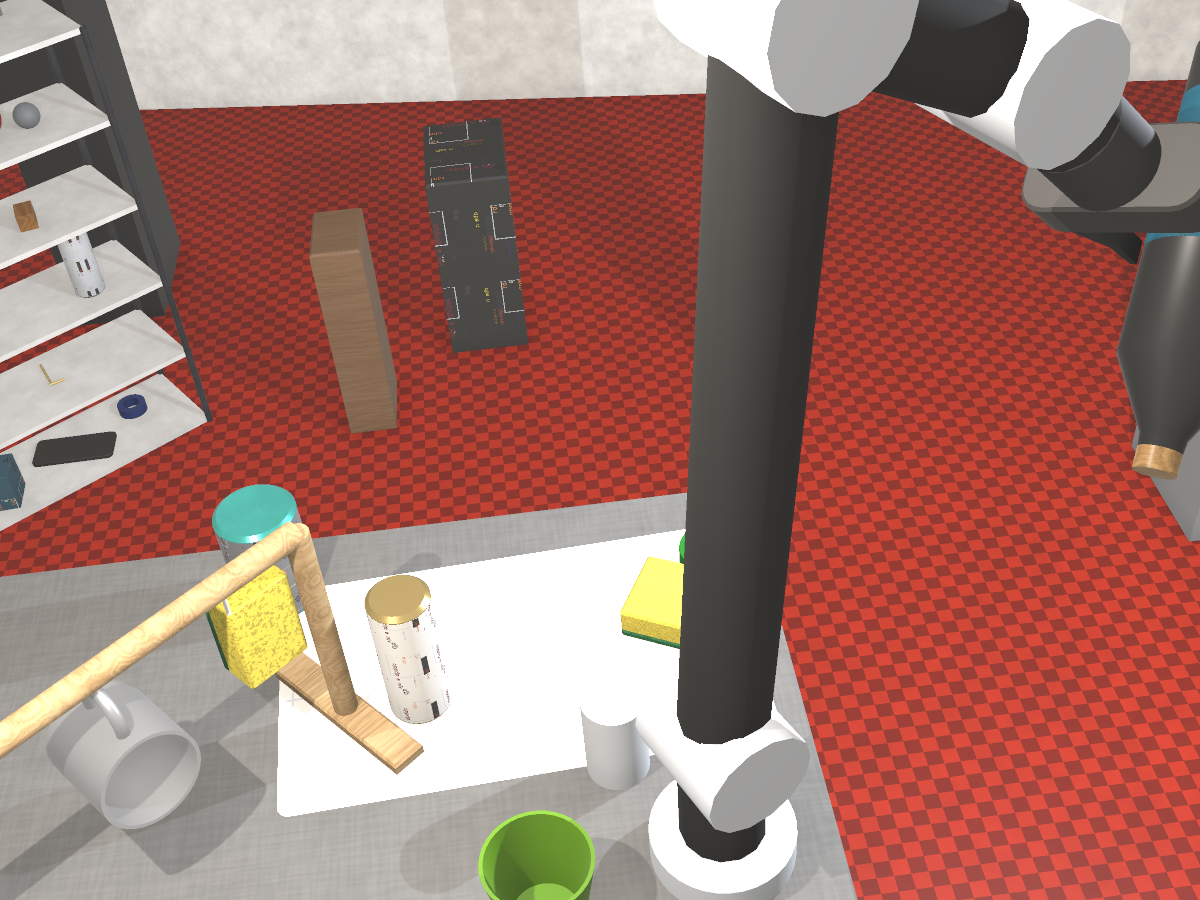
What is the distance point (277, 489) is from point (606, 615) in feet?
1.033

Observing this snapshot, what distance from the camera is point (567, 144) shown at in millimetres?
3502

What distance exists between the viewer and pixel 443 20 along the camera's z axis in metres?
3.566

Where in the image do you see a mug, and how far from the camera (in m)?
(109, 739), 0.979 m

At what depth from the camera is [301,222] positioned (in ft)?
10.851

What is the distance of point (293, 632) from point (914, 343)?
6.413 ft

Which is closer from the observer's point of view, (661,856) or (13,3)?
(661,856)

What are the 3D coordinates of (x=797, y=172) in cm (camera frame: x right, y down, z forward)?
(9.4, -13.3, 67.4)

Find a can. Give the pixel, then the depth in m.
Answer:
(409, 648), 1.122 m

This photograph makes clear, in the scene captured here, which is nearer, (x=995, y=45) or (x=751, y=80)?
(x=751, y=80)

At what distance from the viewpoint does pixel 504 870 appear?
1.034m

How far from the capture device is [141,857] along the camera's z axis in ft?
3.637

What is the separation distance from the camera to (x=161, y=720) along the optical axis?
39.41 inches

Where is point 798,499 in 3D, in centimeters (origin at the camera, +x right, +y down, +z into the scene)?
(35.2, 8.8, 250.2)

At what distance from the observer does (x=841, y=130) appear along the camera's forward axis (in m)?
3.467

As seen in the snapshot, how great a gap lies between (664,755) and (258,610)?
1.067 ft

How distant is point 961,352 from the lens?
2785 mm

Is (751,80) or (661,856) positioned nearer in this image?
(751,80)

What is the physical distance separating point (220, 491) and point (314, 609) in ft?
5.232
